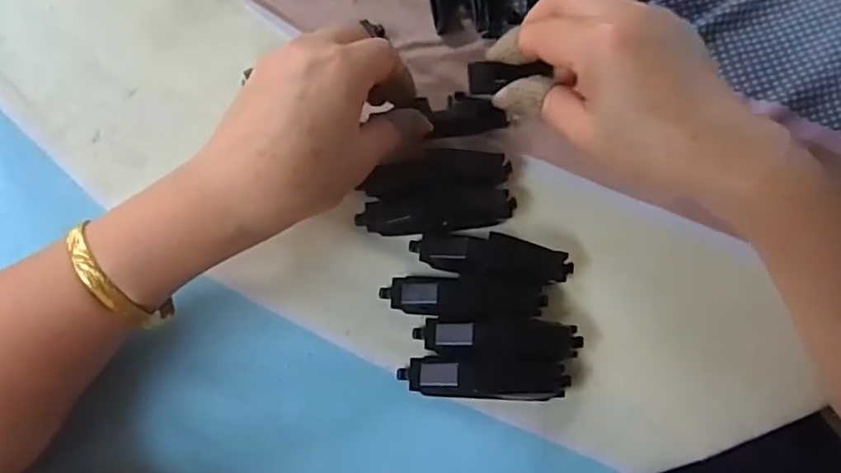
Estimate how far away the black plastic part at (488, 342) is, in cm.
30.3
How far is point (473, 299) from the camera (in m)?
0.296
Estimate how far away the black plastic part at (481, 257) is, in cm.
31.1
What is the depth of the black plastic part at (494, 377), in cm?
29.9
